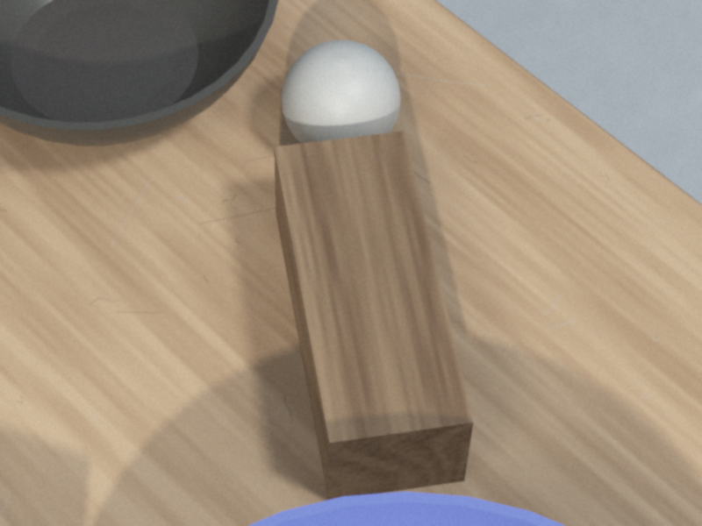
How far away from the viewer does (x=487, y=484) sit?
571mm

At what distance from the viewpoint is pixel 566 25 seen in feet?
5.47

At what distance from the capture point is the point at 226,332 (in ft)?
1.97

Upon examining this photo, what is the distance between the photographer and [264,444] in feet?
1.89

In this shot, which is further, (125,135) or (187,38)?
(187,38)

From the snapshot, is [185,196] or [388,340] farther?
[185,196]

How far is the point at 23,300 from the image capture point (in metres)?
0.60

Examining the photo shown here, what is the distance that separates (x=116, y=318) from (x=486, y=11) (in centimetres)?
111.6

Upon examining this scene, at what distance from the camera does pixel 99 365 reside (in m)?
0.59

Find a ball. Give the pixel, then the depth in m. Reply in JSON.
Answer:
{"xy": [340, 93], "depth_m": 0.608}

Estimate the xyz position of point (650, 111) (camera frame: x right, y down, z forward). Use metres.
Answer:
(0.258, -0.130, 1.613)

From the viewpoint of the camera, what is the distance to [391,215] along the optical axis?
0.58 meters

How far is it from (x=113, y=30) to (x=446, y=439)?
0.21 metres

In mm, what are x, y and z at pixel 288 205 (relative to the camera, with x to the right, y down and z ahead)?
(-20, -18, 583)

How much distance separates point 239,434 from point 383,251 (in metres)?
0.07

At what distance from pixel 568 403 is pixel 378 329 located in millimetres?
71

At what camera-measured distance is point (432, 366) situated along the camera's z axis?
0.55 metres

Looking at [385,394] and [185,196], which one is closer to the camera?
[385,394]
